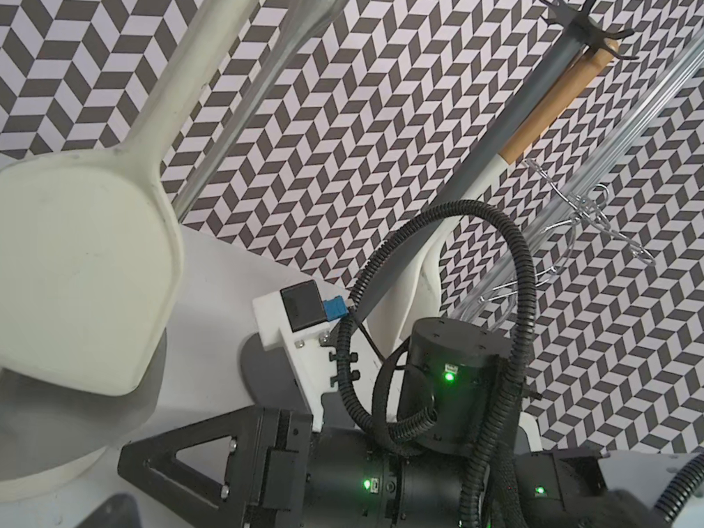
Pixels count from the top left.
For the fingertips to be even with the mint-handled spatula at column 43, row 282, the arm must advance 4.3 inches.
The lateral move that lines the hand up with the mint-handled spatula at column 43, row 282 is 5.1 inches left.
